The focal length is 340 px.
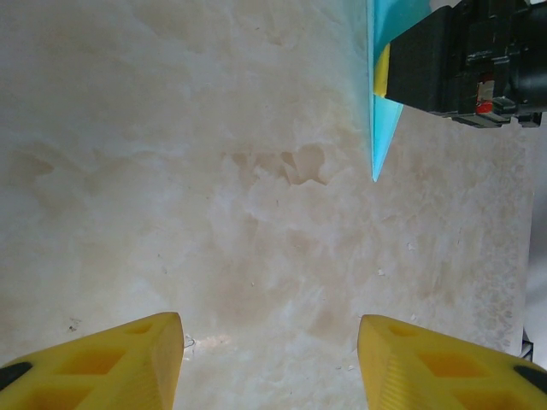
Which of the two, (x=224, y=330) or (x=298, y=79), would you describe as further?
(x=298, y=79)

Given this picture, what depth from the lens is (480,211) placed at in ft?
1.422

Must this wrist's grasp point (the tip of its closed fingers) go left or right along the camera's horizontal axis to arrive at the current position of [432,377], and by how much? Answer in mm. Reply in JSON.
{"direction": "right", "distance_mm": 29}

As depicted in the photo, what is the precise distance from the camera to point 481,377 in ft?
0.200

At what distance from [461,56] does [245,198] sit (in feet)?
0.480

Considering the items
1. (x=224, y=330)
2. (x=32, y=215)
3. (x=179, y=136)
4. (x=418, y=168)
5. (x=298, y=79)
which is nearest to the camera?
(x=32, y=215)

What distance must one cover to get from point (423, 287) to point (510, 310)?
12.78 inches

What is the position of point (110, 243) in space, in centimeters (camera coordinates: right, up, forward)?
(-6.9, -1.6, 14.8)

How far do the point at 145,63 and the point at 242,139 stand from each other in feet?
0.203

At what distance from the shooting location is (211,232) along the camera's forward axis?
0.591 ft

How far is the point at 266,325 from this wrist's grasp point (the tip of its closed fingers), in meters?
0.121

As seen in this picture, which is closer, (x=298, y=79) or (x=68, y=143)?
(x=68, y=143)

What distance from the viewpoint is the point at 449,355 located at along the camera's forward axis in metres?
0.072

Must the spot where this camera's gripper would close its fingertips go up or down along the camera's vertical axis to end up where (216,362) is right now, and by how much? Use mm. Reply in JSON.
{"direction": "down", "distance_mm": 52}

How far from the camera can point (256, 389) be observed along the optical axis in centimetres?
20.6

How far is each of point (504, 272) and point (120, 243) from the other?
0.569 m

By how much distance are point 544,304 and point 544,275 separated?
0.180 feet

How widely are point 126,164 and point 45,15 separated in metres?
0.063

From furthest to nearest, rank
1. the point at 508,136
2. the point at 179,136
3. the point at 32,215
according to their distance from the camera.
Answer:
the point at 508,136
the point at 179,136
the point at 32,215

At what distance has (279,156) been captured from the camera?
20.8 cm

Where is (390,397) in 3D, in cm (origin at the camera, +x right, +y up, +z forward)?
(2.7, -4.1, 7.2)

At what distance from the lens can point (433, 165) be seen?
1.116 feet

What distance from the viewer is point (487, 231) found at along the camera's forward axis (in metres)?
0.454

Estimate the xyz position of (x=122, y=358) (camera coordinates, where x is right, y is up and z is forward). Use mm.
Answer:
(-30, -31, 68)

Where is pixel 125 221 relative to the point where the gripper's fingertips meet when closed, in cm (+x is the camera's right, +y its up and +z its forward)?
(-6.5, 2.8, 5.7)

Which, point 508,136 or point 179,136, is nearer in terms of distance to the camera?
point 179,136

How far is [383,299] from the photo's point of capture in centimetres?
29.4
